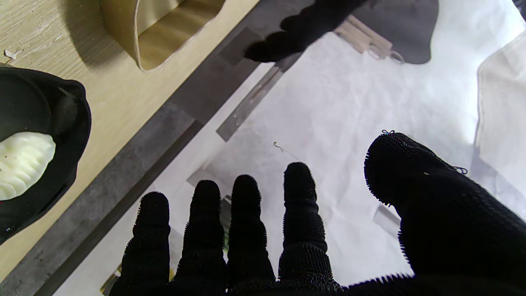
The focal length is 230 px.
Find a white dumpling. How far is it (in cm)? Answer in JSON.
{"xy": [22, 163], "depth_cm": 18.7}
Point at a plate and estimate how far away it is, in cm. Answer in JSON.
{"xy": [70, 119], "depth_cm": 20.7}
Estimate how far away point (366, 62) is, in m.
0.662
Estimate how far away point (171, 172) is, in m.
0.449
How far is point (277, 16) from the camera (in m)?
0.612
